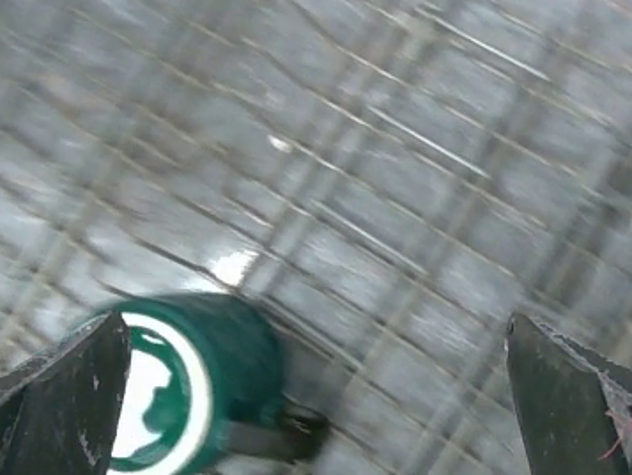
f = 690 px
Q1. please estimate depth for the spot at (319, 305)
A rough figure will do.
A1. 37 centimetres

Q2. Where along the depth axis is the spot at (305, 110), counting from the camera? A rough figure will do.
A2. 39 centimetres

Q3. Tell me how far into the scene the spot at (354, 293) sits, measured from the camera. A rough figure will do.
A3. 37 centimetres

